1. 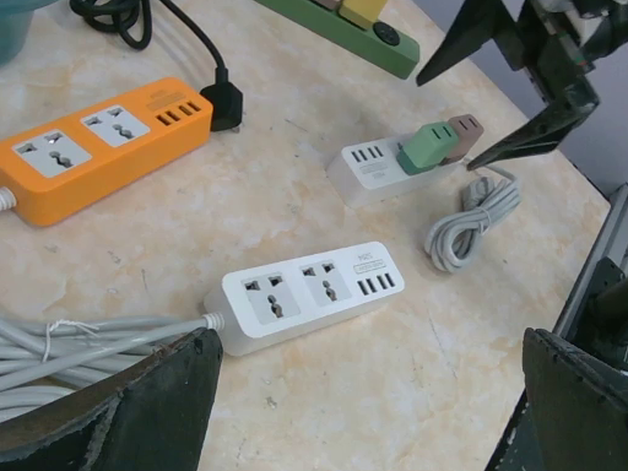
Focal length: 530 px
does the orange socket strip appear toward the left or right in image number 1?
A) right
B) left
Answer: B)
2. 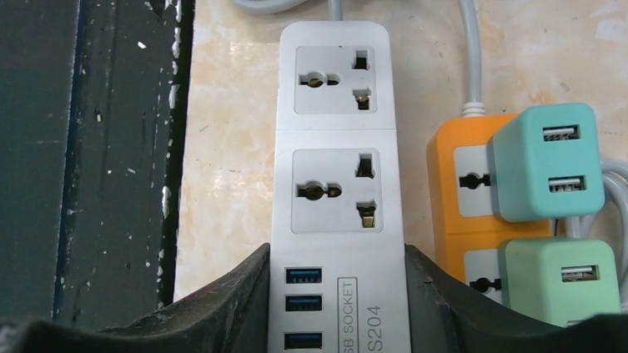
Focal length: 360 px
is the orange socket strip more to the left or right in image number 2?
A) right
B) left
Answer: A)
